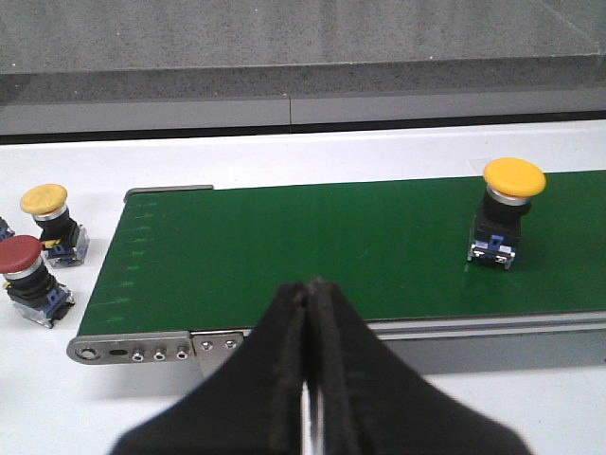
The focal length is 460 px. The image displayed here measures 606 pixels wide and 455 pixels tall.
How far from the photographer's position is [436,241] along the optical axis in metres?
0.362

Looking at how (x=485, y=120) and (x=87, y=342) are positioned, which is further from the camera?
(x=485, y=120)

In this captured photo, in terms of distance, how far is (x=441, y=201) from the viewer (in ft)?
1.307

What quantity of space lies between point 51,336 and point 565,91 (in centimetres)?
62.7

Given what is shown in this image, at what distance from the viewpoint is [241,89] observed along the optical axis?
564 mm

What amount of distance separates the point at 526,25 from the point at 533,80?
0.106m

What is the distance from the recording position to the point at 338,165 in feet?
1.823

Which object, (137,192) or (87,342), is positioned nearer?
(87,342)

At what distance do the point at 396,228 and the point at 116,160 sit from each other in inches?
14.51

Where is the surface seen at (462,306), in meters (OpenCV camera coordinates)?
(0.107, 0.068, 0.315)

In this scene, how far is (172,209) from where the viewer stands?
0.397m

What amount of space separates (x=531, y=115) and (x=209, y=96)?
417 mm

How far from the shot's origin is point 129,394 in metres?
0.346

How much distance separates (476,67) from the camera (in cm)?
55.4

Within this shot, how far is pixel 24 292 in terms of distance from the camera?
36.6 centimetres

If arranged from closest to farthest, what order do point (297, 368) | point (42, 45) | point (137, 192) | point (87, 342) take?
point (297, 368), point (87, 342), point (137, 192), point (42, 45)

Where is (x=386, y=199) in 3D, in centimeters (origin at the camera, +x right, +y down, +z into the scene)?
(7.2, -0.6, 40.2)

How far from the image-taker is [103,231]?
1.566ft

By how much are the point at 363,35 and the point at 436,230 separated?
339 millimetres

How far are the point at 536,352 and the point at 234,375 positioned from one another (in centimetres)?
36.0

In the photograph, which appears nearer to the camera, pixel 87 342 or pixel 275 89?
pixel 87 342

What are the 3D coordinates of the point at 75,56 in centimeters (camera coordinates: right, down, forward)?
(-27.8, -18.2, 56.9)

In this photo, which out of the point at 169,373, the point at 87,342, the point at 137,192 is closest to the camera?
the point at 87,342
